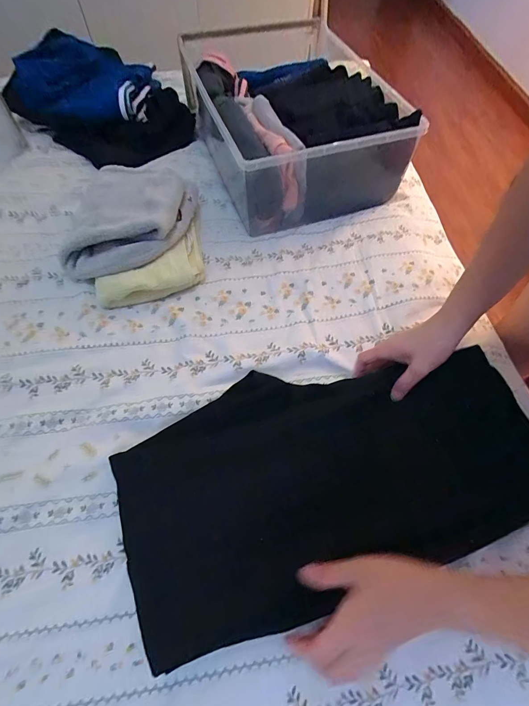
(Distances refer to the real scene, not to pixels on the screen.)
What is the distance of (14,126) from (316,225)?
63.0 cm

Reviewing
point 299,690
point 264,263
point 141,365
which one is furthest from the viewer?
point 264,263

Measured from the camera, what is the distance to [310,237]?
601 mm

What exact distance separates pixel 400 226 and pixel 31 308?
0.630 m

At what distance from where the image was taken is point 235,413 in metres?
0.415

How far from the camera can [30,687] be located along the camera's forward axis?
0.959ft

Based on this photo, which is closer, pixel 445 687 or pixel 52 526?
pixel 445 687

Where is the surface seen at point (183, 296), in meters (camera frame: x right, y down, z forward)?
(-0.126, -0.087, 0.519)

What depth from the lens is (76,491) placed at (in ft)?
1.242

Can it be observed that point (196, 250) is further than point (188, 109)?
No

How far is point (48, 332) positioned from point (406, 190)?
2.280 feet

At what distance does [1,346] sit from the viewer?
18.52 inches

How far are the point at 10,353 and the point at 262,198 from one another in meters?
0.441

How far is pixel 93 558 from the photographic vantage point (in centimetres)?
34.6

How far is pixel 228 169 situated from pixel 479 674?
0.821 metres

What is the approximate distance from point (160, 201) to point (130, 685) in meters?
0.598

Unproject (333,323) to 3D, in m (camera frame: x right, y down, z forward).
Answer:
(0.107, -0.044, 0.507)

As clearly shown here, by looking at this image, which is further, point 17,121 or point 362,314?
point 17,121

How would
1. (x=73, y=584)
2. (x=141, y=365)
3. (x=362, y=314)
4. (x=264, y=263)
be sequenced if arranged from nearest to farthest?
(x=73, y=584) → (x=141, y=365) → (x=362, y=314) → (x=264, y=263)

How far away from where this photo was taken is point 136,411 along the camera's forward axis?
420 millimetres

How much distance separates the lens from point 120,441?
1.318 feet

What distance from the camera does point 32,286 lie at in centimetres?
52.7

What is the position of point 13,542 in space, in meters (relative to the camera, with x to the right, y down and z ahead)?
(-0.273, 0.206, 0.351)
